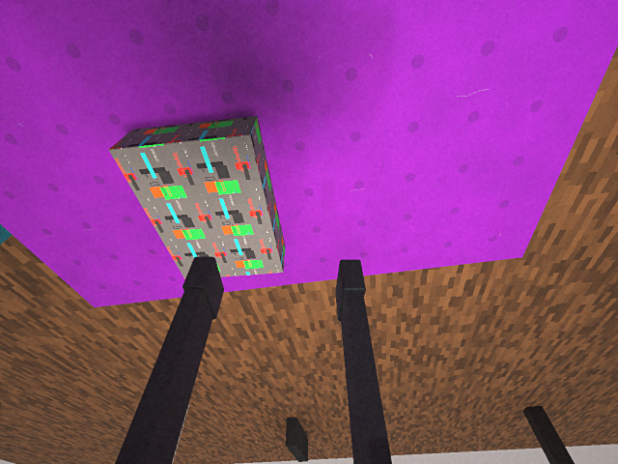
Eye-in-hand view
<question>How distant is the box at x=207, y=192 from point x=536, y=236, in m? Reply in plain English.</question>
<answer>1.434 m or so.</answer>
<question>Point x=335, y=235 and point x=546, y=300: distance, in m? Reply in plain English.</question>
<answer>Around 1.721 m, point to point.</answer>
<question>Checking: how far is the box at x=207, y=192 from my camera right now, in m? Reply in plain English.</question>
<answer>0.270 m.</answer>
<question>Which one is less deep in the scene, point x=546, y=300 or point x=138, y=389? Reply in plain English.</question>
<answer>point x=546, y=300</answer>
